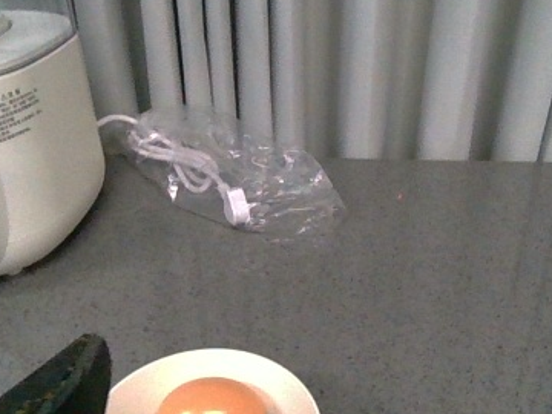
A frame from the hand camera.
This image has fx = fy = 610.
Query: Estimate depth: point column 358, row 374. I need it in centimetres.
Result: It's 39.3 centimetres away.
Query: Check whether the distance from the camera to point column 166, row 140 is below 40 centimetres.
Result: no
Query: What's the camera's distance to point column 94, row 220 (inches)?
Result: Approximately 22.3 inches.
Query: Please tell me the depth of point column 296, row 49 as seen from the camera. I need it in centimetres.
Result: 63.2 centimetres.
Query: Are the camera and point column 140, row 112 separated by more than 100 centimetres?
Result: no
